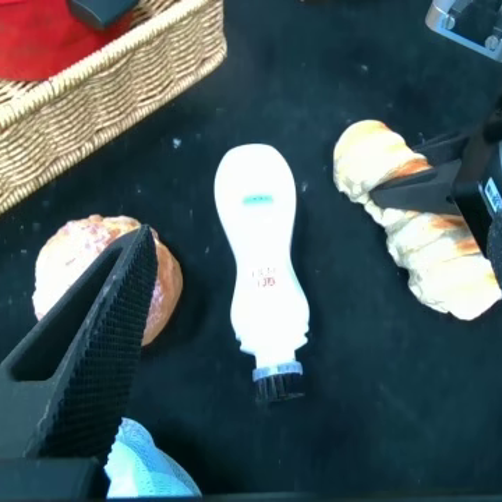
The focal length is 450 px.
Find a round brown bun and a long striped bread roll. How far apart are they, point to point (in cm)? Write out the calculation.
Round brown bun: at (73, 248), depth ≈ 21.8 cm
Long striped bread roll: at (431, 246), depth ≈ 25.7 cm
Gap in the image plane ≈ 18.6 cm
Depth gap = 25.7 − 21.8 = 3.9 cm
Distance = √(gap in the image plane² + depth gap²) = √(18.6² + 3.9²) = 19.0 cm
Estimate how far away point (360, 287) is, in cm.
28.2
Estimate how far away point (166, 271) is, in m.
0.236
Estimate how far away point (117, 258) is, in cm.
10.5
